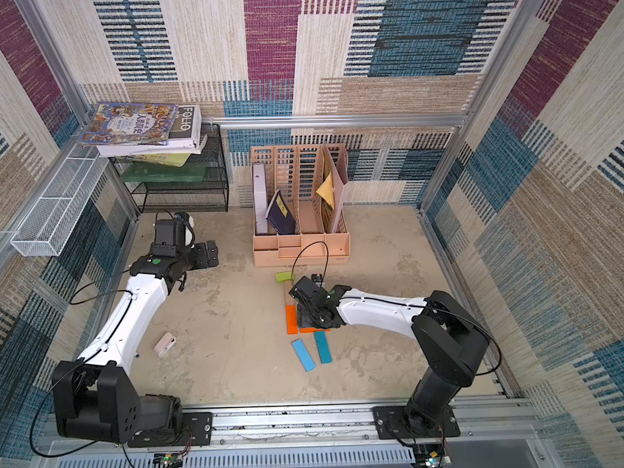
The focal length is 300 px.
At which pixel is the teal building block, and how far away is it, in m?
(320, 337), 0.897 m
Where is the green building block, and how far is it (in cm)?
(281, 275), 103.4 cm
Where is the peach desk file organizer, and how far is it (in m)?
(299, 213), 1.191 m
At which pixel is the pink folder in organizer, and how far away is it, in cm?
(339, 155), 108.8 cm
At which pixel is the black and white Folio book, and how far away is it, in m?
(186, 135), 0.810 m
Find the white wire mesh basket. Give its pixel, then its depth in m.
(45, 230), 0.714 m
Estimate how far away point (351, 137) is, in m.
1.041
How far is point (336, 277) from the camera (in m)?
1.033
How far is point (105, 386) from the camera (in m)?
0.400
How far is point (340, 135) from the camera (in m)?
1.028
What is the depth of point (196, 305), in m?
0.970
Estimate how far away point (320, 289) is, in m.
0.737
